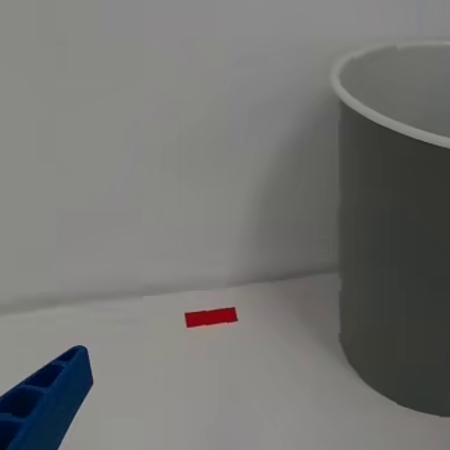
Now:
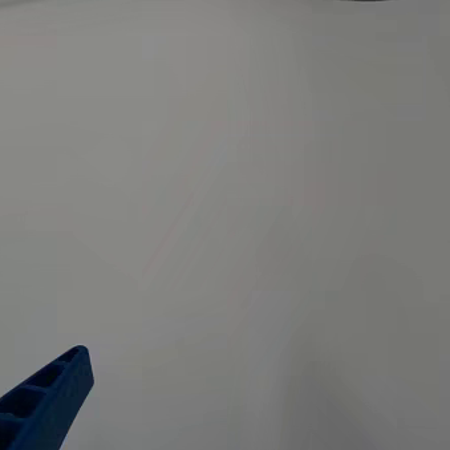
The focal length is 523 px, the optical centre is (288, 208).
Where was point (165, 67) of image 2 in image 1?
out of view
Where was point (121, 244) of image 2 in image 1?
out of view
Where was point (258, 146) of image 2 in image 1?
out of view
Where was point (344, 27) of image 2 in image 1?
out of view
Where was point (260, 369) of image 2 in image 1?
out of view
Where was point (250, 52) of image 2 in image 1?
out of view
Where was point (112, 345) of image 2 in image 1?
out of view
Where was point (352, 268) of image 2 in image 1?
out of view
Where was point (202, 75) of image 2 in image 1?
out of view
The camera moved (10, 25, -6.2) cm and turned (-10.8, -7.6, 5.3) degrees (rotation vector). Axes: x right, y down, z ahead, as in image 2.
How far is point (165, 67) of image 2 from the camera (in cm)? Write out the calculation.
Same point in image 1: out of view, so can't triangulate
Depth by eye ~ 40.6 cm
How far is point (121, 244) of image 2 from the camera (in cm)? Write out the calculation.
Same point in image 1: out of view, so can't triangulate
Depth by eye ~ 25.5 cm
